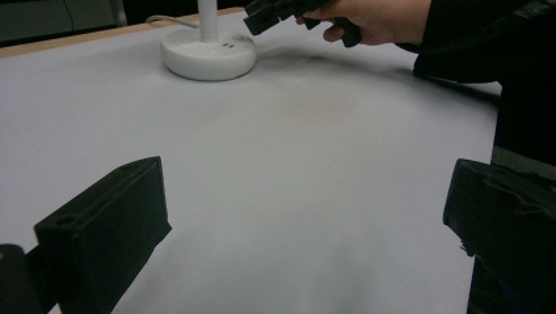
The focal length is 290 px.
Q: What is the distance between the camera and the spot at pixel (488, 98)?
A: 37.3 cm
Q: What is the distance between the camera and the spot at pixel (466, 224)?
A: 7.9 cm
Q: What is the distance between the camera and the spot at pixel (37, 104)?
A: 26.8 cm
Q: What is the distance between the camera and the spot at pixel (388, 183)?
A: 22.7 cm
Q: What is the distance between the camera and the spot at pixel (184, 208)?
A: 18.9 cm
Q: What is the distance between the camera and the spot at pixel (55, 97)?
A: 27.9 cm
